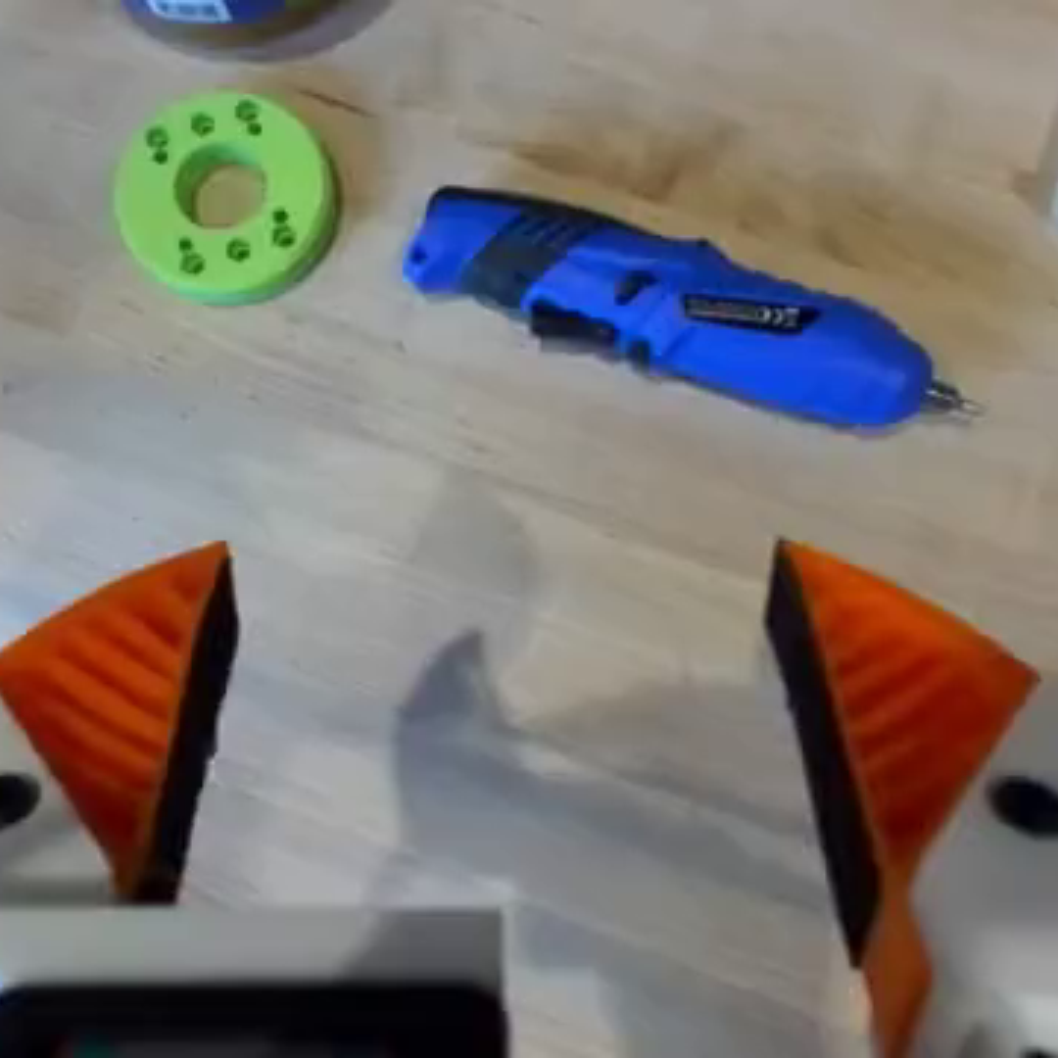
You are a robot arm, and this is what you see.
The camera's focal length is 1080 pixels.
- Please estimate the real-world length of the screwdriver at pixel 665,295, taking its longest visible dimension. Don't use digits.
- twenty-two centimetres
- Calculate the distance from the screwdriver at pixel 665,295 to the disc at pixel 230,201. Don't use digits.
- nineteen centimetres
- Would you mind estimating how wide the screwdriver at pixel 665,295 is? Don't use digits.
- five centimetres
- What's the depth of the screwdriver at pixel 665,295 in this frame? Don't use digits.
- forty centimetres
